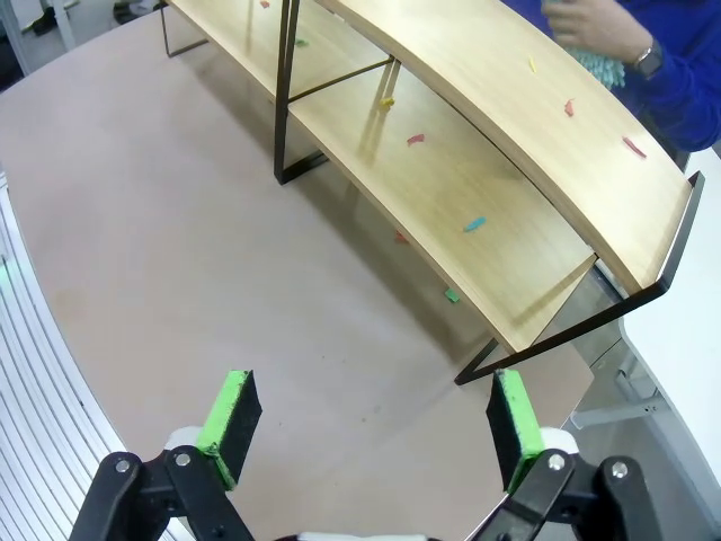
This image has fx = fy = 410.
Query: Depth-wise, which is further back, the spot at <366, 452> or the spot at <273, 259>? Reply in plain English.
Result: Checking the spot at <366, 452> against the spot at <273, 259>, the farther from the camera turns out to be the spot at <273, 259>.
Query: Depth-wise, which is further back, the spot at <228, 160> or the spot at <187, 280>? Reply in plain English.
Result: Checking the spot at <228, 160> against the spot at <187, 280>, the farther from the camera turns out to be the spot at <228, 160>.
Query: Depth-wise, which is further back, the spot at <162, 130> or the spot at <278, 106>? Reply in plain English.
Result: Checking the spot at <162, 130> against the spot at <278, 106>, the farther from the camera turns out to be the spot at <162, 130>.
Query: How much distance separates the camera from the spot at <460, 427>? In centimetres, please. Reply in plain English.
Result: Seen from the camera, the spot at <460, 427> lies at a depth of 52.0 cm.
Query: What's the straight distance from the spot at <273, 259> over to the spot at <278, 106>? In centimetres, please. Reply in plain English.
Result: As the crow flies, the spot at <273, 259> to the spot at <278, 106> is 21.0 cm.
Query: need distance the spot at <228, 160> to the spot at <187, 280>
In centimetres, please. Reply in plain English.
Result: The distance of the spot at <228, 160> from the spot at <187, 280> is about 21.0 cm.
